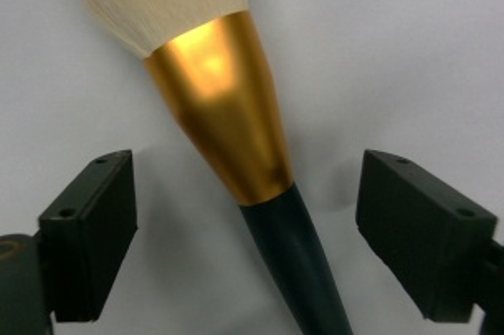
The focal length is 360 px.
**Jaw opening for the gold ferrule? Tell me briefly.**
Around 23mm, I'd say.

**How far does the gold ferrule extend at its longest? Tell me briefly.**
43mm end to end.

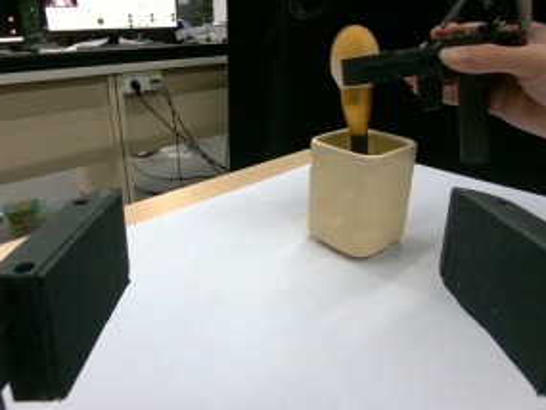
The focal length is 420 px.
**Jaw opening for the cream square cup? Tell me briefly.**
Around 97mm, I'd say.

